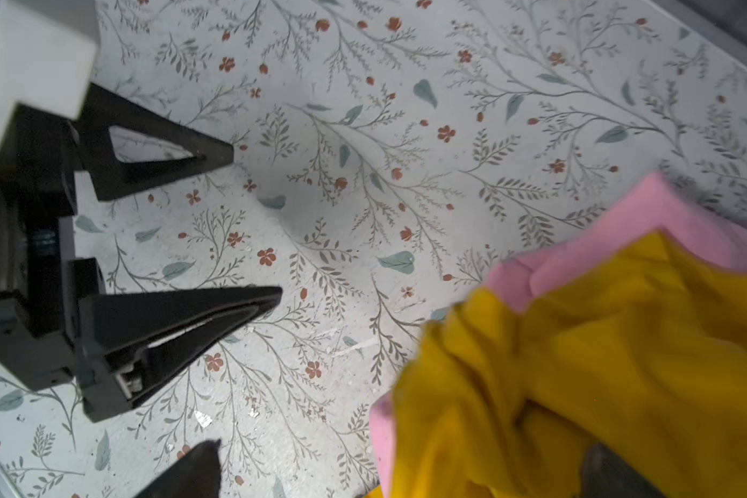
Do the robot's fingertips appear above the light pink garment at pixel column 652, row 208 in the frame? no
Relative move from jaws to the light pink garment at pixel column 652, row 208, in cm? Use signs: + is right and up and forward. (+17.4, +0.3, +17.1)
